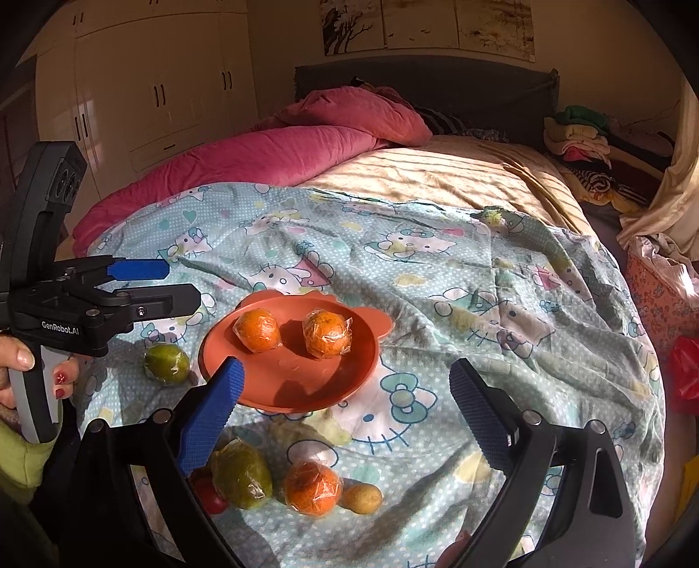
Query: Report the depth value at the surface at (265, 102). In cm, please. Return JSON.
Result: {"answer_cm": 223}
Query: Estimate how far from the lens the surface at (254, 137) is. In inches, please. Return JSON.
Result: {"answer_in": 23}
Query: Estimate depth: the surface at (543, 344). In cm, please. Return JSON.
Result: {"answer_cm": 19}
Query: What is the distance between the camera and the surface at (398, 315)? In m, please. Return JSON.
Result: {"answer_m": 0.24}
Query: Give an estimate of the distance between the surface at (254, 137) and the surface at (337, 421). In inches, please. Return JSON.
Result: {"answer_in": 27}
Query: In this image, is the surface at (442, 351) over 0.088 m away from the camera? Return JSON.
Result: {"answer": true}
